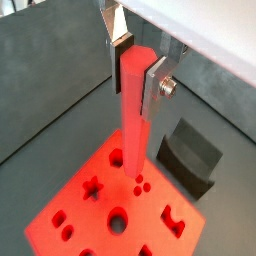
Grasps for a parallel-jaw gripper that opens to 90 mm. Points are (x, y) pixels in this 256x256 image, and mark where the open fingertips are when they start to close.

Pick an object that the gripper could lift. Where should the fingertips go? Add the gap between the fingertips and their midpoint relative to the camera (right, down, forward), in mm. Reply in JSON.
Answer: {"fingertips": [[177, 186], [179, 153]], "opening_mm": 64, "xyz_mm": [120, 67, 352]}

